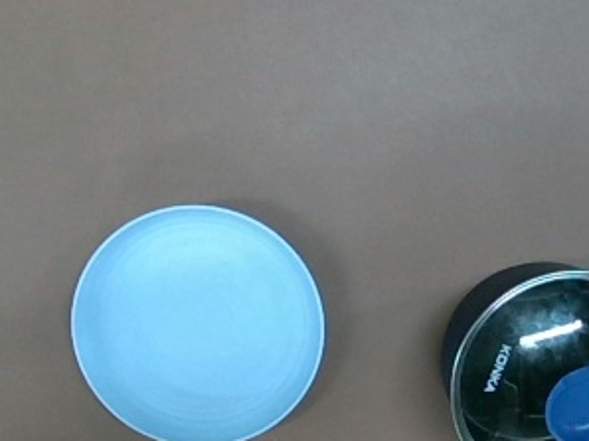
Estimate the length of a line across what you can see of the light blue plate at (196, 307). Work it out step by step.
Actual size ≈ 19.8 cm
Edges: (72, 326), (323, 326)
Apparent size = 323 - 72 = 251 px
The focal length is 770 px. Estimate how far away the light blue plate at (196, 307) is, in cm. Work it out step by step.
Depth = focal length * actual size / apparent size = 770 * 19.8 / 251 = 60.7 cm
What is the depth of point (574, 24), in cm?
57.1
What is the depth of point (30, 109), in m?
0.59
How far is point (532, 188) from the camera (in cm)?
59.9
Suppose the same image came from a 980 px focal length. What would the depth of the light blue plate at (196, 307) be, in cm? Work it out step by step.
Depth = focal length * actual size / apparent size = 980 * 19.8 / 251 = 77.3 cm
